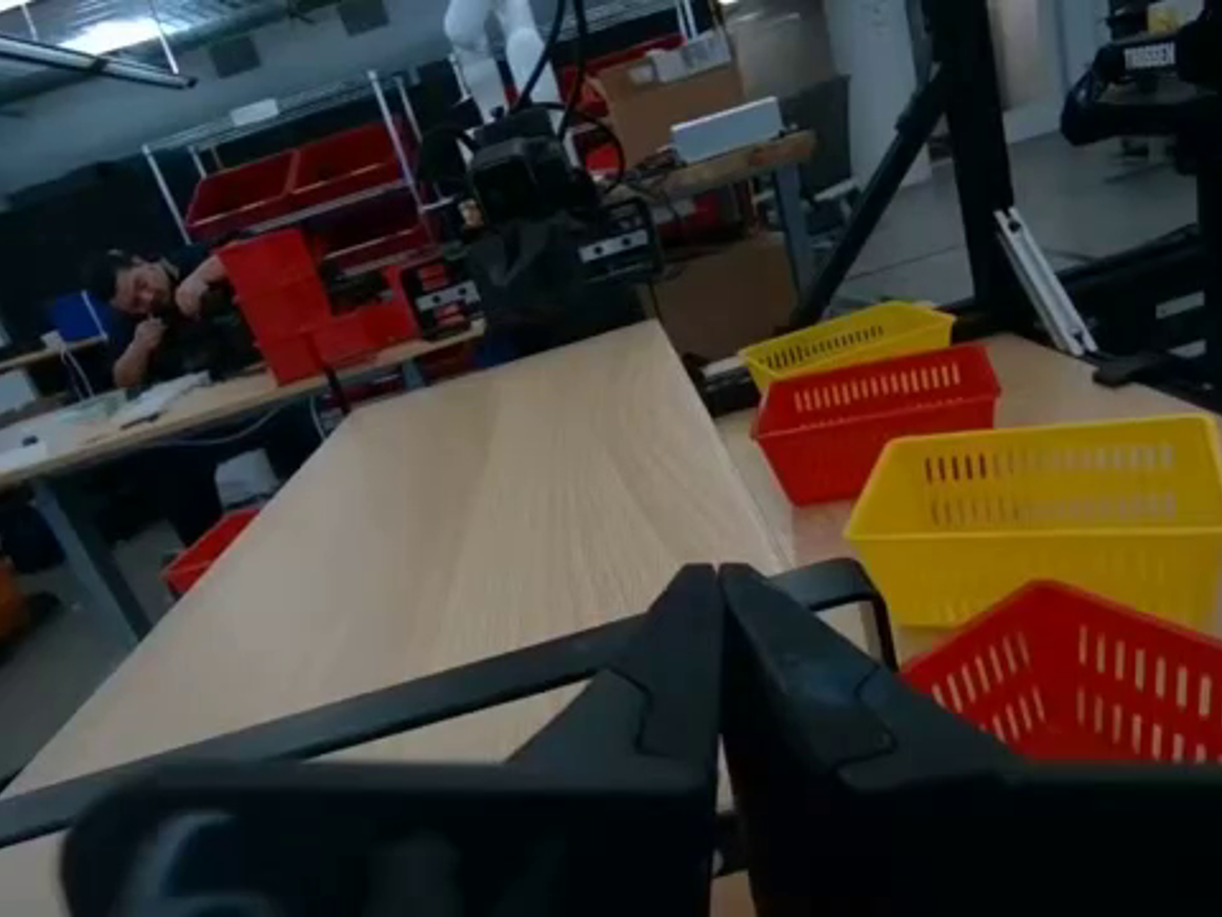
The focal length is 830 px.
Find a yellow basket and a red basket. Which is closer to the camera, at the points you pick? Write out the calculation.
Yellow basket: at (1085, 505), depth ≈ 42.3 cm
Red basket: at (818, 434), depth ≈ 52.8 cm
Depths: 42.3 < 52.8
Closer to the camera: yellow basket
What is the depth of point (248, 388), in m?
2.397
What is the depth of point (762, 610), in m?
0.089
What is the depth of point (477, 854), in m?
0.034
